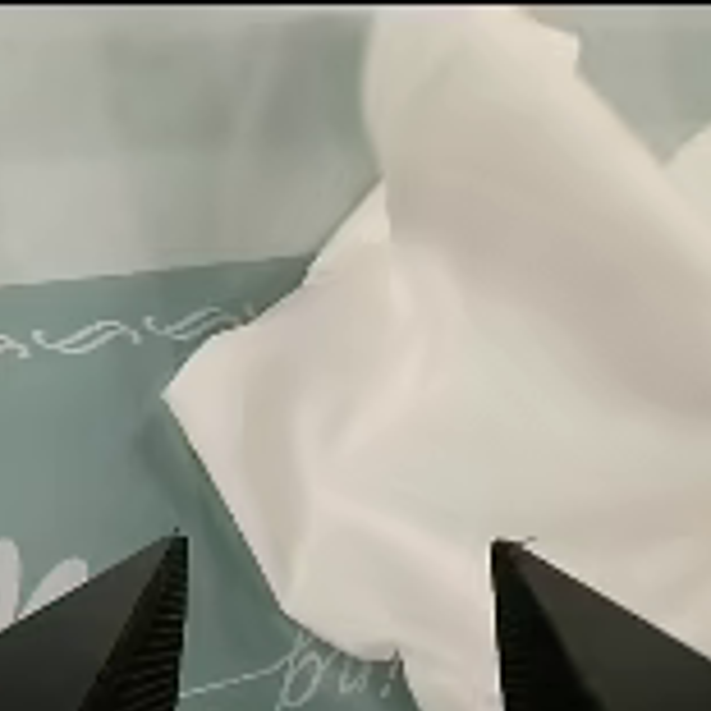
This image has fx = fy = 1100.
Seen from the camera, the spot at (424, 61) lies at a depth of 40.8 centimeters.
The distance separating the spot at (470, 451) and the spot at (181, 424) is roughly 10.5 centimeters.
As the crow flies, the spot at (415, 676) to the spot at (268, 263) is 14.7 centimeters.
Along the camera's viewing axis, the spot at (268, 263) is 37.2 centimeters out.
By my estimate, the spot at (470, 451) is 39.0 centimeters from the camera.
In this photo, of the spot at (552, 176) and the spot at (181, 424), the one closer to the camera is the spot at (181, 424).
